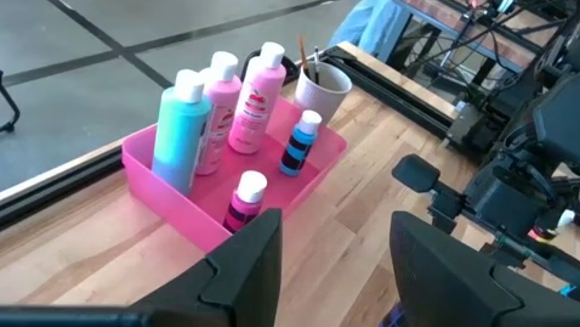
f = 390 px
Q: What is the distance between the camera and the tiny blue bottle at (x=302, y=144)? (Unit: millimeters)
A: About 535 millimeters.
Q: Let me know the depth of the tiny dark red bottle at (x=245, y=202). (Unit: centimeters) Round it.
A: About 40 centimeters.
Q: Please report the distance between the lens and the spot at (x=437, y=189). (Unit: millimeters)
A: About 367 millimeters.
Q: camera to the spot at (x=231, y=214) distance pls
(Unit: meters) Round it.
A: About 0.42 meters.
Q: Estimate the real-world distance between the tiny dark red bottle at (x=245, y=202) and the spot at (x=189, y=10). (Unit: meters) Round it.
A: About 2.77 meters.
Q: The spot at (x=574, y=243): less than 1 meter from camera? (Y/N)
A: Y.
